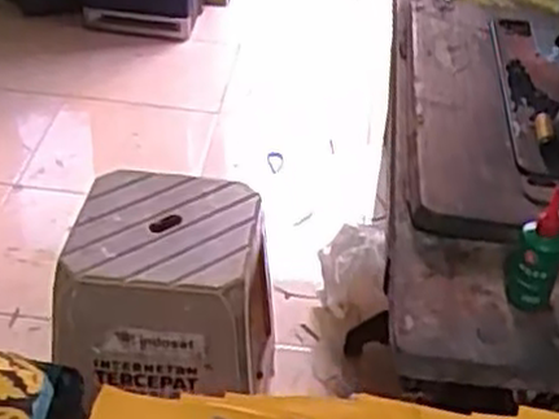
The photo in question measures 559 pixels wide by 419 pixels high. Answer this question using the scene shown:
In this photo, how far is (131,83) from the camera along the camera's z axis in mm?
2747

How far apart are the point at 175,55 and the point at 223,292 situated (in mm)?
1733

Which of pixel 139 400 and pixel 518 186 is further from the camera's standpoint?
pixel 518 186

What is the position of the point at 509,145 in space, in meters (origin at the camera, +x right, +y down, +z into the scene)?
(0.260, -0.072, 1.013)

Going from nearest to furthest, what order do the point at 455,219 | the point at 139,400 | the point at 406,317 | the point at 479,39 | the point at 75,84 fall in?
the point at 139,400 → the point at 406,317 → the point at 455,219 → the point at 479,39 → the point at 75,84

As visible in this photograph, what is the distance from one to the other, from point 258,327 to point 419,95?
834 millimetres

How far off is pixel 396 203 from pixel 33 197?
4.687 ft

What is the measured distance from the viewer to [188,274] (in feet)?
4.520

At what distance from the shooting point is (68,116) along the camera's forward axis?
2724 mm

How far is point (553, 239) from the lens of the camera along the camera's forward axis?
0.774 m

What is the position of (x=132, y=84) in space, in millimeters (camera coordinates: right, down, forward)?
(-438, -374, 2748)

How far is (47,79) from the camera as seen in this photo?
2669 mm

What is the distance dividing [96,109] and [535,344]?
2122 millimetres

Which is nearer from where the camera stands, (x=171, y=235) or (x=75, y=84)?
(x=171, y=235)

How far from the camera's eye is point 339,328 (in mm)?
1833

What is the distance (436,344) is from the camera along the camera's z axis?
0.788 metres

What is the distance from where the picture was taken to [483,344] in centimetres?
78.2

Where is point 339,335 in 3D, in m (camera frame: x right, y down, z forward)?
(0.121, 0.253, 1.838)

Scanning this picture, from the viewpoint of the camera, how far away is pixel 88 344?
1420mm

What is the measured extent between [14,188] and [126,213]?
0.819 meters

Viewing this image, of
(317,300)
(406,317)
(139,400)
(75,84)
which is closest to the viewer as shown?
(139,400)

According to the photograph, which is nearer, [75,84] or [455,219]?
[455,219]

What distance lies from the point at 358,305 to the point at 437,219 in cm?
93.6
